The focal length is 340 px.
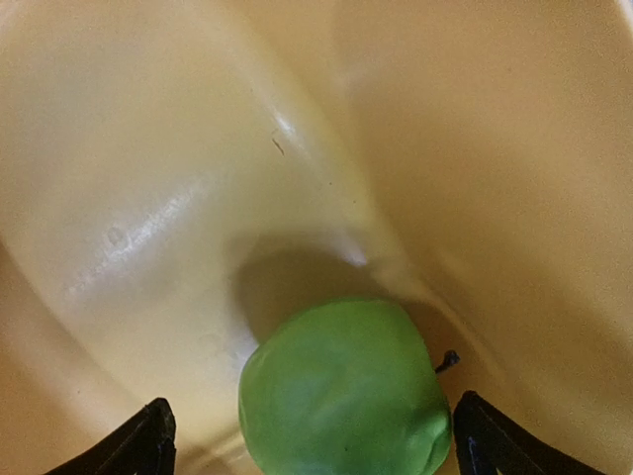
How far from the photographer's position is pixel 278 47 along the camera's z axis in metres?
0.111

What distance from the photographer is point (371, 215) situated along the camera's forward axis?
132mm

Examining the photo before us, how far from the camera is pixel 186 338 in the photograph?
13.9 cm

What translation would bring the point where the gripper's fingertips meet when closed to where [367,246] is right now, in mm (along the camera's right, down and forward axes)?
(22, -51, 44)

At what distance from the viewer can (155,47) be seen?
0.111 meters

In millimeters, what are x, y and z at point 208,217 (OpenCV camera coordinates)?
(-39, -8, 128)

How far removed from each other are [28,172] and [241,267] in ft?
0.353

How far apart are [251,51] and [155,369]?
14.5cm

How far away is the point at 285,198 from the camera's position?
0.429 ft

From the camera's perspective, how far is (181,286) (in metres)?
0.133

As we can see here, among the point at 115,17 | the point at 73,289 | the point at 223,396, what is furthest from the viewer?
the point at 223,396

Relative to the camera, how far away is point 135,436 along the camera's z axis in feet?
0.219

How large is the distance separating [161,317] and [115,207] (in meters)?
0.051

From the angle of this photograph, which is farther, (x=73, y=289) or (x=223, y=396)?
(x=223, y=396)

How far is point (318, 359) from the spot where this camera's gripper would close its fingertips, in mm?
19

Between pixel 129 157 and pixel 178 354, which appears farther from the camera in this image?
pixel 178 354

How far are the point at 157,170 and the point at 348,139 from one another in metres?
0.074

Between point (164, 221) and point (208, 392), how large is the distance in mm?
84

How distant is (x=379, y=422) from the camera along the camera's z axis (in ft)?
0.271

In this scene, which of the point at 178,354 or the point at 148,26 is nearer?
the point at 148,26

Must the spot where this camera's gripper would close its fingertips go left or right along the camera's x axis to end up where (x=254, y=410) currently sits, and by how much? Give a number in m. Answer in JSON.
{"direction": "left", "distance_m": 0.020}

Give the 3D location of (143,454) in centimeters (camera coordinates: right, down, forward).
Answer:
(-4.2, 5.5, 6.8)

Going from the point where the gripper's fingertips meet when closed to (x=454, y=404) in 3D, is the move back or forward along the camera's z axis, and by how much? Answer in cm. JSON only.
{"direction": "forward", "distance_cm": 2.0}

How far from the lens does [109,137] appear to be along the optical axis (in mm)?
116

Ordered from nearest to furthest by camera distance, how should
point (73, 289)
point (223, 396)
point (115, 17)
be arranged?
point (115, 17), point (73, 289), point (223, 396)

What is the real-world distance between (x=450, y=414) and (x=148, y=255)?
0.124 meters

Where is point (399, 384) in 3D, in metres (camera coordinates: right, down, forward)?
(0.025, 0.041, 0.087)
